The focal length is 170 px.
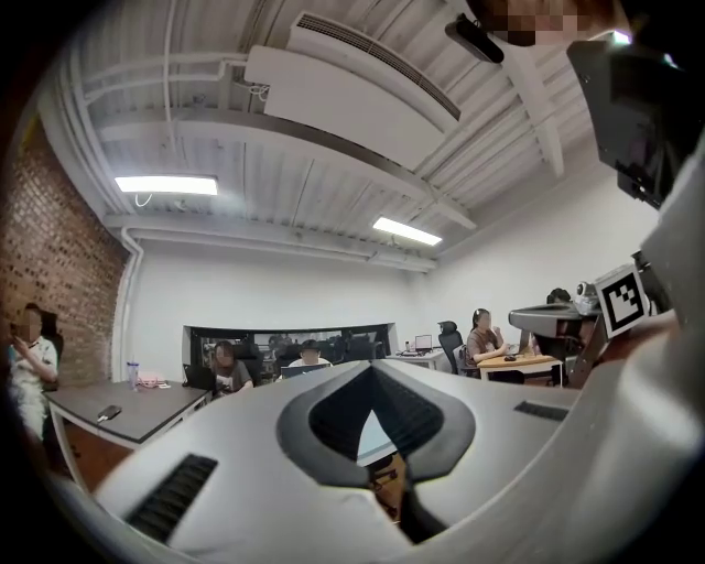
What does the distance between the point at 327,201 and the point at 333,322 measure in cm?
161.1

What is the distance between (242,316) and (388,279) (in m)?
2.426

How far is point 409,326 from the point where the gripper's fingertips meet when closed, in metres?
3.134

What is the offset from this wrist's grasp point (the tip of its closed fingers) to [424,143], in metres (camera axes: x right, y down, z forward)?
(0.606, -1.275, 1.055)

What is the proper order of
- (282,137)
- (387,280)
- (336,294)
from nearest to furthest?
(282,137)
(336,294)
(387,280)

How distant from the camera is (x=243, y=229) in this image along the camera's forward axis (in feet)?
4.838

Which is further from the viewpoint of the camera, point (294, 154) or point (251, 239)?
point (251, 239)

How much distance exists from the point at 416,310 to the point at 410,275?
71.0 centimetres

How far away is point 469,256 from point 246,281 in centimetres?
332.0

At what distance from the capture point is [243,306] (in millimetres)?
1730

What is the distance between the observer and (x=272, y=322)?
1850mm

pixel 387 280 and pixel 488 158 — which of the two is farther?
pixel 387 280

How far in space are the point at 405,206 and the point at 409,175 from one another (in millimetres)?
663

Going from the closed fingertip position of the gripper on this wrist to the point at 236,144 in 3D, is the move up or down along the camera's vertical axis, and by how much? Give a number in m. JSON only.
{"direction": "up", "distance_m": 1.235}

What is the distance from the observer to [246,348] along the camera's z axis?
1661mm

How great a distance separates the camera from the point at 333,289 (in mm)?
2429

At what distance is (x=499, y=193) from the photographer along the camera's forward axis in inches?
76.46

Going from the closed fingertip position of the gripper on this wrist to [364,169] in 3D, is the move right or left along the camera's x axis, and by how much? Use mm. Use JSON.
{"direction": "right", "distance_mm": 72}

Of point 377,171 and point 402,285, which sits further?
point 402,285

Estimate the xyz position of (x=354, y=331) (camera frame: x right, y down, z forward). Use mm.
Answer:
(-18, 757, 2451)

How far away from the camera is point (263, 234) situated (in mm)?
1589

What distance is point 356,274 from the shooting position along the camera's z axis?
2.738 meters

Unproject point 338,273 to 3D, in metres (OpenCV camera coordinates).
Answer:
(-0.258, -0.115, 2.568)

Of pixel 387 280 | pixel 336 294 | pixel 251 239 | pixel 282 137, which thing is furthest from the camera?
pixel 387 280

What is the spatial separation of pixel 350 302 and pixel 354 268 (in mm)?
600

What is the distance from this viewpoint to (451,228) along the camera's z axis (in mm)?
2673

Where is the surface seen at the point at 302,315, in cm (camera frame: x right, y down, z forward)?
(-68.4, 44.7, 206.8)
